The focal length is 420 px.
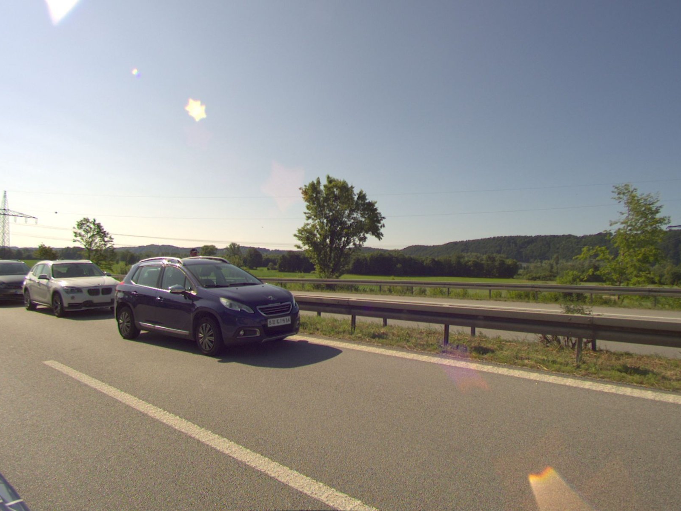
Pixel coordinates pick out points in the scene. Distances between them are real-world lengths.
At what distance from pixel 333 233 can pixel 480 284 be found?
1385 cm

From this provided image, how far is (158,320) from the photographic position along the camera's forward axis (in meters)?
7.19

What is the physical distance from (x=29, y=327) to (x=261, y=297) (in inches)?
275

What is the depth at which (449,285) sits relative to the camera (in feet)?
69.2

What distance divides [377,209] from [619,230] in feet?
50.6

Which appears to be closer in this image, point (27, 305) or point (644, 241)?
point (27, 305)

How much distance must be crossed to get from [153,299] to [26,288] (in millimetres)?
8602

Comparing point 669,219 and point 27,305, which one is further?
point 669,219

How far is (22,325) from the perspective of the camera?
10.1 metres

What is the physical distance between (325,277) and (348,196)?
19.2 feet

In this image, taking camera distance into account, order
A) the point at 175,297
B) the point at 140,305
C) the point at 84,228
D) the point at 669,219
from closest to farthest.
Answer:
the point at 175,297 < the point at 140,305 < the point at 669,219 < the point at 84,228

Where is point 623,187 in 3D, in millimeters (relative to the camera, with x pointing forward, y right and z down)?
(21349, 13649, -3210)

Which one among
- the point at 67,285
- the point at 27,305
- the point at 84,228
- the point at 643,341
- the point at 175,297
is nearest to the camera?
the point at 643,341

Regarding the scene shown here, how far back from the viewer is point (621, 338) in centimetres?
544

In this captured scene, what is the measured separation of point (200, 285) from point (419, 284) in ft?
53.8

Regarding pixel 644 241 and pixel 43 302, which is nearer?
pixel 43 302

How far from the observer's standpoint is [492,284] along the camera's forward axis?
19.7 meters

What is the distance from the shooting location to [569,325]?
5876mm

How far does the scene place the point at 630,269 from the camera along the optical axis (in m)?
19.6

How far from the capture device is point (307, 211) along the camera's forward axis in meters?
33.5

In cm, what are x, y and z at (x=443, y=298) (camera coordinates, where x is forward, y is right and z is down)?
(2090, 496, 203)

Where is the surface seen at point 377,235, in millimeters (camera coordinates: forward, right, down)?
(31107, 2677, -1444)

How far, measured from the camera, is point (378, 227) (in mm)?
32536
